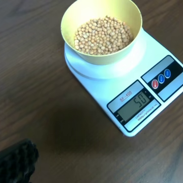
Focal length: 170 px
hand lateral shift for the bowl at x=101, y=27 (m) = 0.023 left
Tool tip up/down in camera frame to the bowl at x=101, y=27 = up
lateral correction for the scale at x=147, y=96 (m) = 0.051 right
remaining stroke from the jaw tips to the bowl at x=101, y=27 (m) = 0.226
